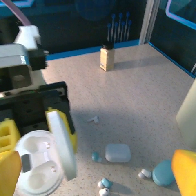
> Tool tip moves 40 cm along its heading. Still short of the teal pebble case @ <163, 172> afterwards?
Nope
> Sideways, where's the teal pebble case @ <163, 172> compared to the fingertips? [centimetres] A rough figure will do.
15 cm to the right
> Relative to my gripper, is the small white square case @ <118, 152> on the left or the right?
Right
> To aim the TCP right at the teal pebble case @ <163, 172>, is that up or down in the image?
Down
